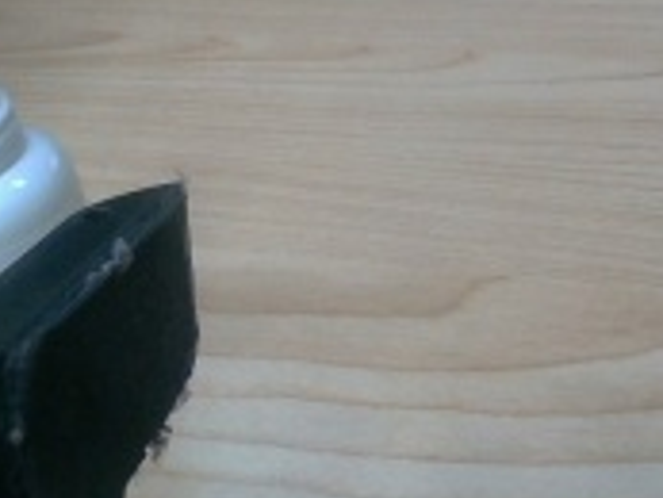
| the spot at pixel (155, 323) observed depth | 9.1cm |
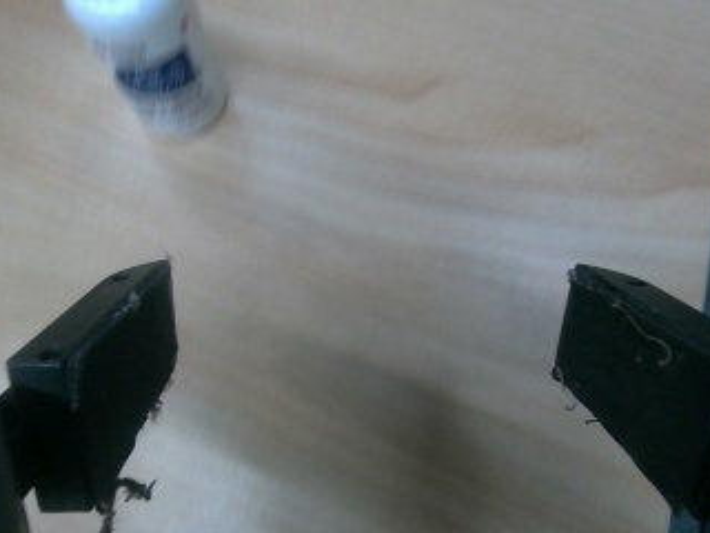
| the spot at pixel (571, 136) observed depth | 16.2cm |
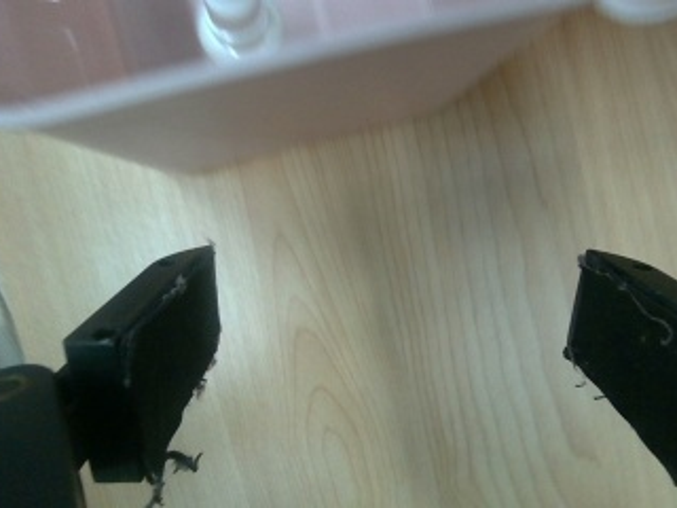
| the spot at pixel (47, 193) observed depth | 20.8cm |
